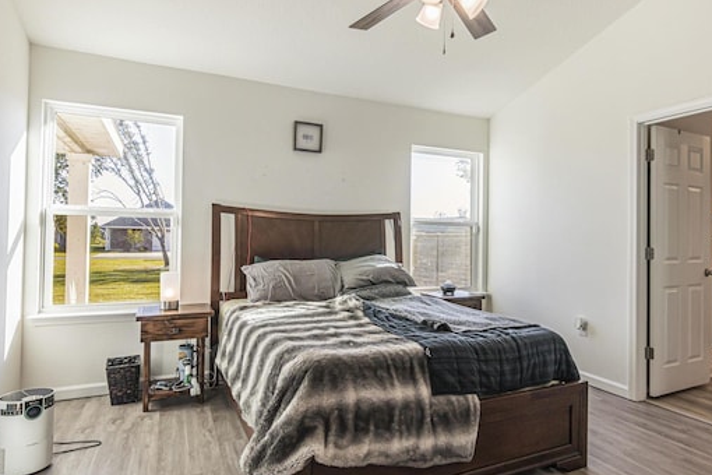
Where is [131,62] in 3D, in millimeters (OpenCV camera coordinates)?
(-1713, -1351, 3712)

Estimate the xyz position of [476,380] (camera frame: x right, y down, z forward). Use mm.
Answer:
(572, 673, 2168)

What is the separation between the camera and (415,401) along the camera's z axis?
204cm

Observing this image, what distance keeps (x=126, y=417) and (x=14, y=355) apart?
87 cm

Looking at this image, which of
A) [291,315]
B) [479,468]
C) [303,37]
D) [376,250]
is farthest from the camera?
[376,250]

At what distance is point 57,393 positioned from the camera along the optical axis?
3.53 metres

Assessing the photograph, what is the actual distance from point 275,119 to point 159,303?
1795 mm

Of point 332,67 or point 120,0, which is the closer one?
point 120,0

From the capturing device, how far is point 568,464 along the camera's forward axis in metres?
2.39

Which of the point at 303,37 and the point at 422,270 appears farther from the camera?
the point at 422,270

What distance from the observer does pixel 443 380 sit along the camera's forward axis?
2105 mm

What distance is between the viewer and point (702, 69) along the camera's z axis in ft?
9.57

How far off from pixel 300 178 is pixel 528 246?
2.26 m

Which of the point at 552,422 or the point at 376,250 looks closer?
the point at 552,422

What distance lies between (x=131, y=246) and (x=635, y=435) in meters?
3.84

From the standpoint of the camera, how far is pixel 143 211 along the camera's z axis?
3.84 metres

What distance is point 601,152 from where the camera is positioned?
12.0ft

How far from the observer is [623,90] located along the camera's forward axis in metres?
3.46

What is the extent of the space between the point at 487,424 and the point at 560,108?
300 cm

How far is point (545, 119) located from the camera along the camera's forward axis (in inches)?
166

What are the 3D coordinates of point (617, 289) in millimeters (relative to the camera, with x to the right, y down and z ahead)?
(2061, 412, 3523)

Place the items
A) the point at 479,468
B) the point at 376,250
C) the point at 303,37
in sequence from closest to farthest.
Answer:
the point at 479,468, the point at 303,37, the point at 376,250

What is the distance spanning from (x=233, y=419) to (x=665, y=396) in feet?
10.6
